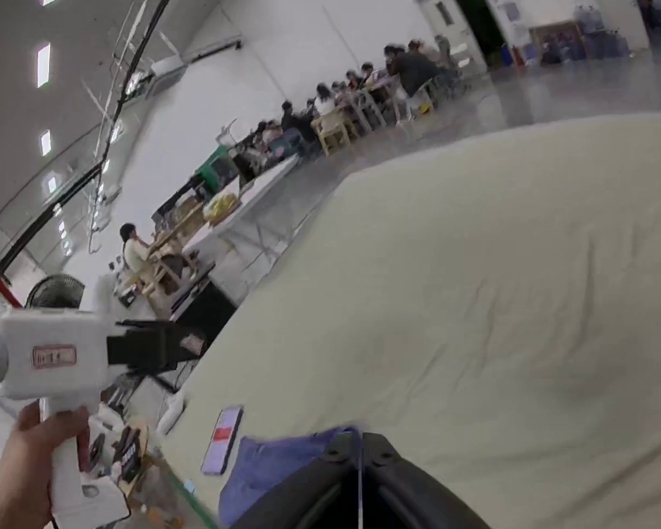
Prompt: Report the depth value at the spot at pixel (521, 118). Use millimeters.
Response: About 2469 mm

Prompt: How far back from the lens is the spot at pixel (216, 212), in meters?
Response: About 1.162 m

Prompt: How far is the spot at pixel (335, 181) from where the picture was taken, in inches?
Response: About 148.0 in

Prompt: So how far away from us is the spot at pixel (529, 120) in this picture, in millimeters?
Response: About 2331 mm

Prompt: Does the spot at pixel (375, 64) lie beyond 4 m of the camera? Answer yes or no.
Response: Yes

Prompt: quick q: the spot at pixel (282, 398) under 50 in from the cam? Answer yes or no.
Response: Yes

